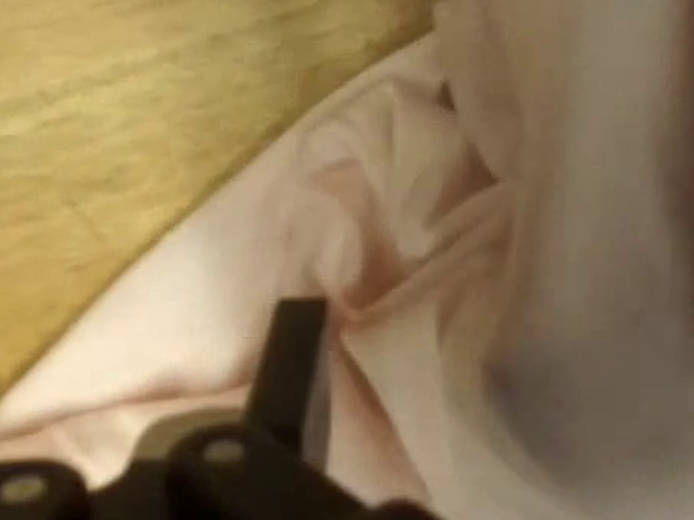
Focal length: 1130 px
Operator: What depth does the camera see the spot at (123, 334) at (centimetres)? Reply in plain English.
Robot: The distance between the lens and the spot at (123, 334) is 24.0 cm.
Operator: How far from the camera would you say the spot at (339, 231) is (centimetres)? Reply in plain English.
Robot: The spot at (339, 231) appears at a camera distance of 22.4 cm.
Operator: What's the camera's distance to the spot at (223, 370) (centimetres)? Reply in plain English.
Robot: Looking through the camera, the spot at (223, 370) is about 24.0 cm away.
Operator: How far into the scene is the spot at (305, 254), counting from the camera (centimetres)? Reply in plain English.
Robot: The estimated depth of the spot at (305, 254) from the camera is 22.9 cm.
